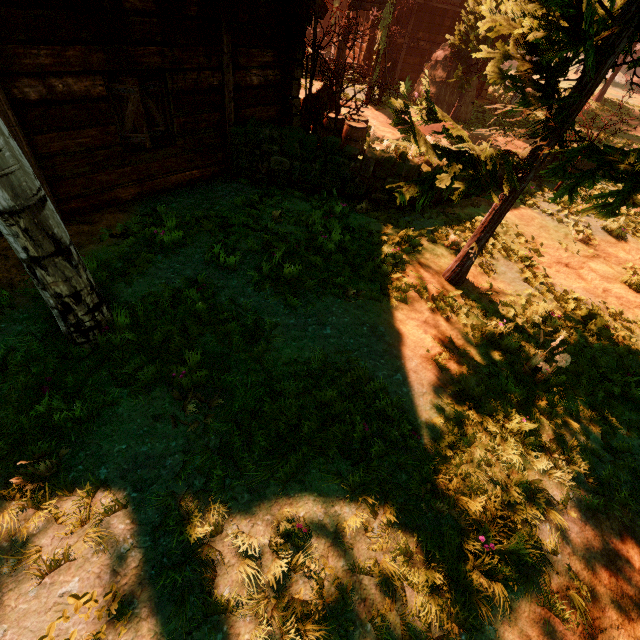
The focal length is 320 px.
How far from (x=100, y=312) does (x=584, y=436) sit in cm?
696

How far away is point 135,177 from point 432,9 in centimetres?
1998

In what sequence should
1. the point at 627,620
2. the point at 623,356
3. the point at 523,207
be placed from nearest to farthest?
the point at 627,620
the point at 623,356
the point at 523,207

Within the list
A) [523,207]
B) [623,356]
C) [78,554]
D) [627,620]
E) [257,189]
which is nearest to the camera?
[78,554]

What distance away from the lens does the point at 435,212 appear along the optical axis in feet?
27.6

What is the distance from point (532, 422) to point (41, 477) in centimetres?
585

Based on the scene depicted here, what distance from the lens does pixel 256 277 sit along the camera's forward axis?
5.63m

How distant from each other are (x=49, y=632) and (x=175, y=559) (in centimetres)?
93

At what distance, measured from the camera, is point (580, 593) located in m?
3.41

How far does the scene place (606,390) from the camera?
5.37 metres

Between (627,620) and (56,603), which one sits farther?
(627,620)

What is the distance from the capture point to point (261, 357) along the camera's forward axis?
4523mm

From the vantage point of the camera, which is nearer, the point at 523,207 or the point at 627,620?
the point at 627,620

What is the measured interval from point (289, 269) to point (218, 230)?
204 cm

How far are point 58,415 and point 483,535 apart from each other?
4706mm

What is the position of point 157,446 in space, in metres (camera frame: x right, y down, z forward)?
(-1.79, 1.39, 3.52)

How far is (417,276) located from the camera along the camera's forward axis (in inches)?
253

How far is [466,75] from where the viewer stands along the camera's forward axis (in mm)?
15586

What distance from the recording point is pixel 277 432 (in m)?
3.82

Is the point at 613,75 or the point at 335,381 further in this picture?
the point at 613,75

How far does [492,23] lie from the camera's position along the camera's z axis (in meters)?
4.95

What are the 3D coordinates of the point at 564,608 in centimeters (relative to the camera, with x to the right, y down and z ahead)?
(252, 297, 329)

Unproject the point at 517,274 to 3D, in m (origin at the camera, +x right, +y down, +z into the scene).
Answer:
(4.53, -1.04, 7.34)
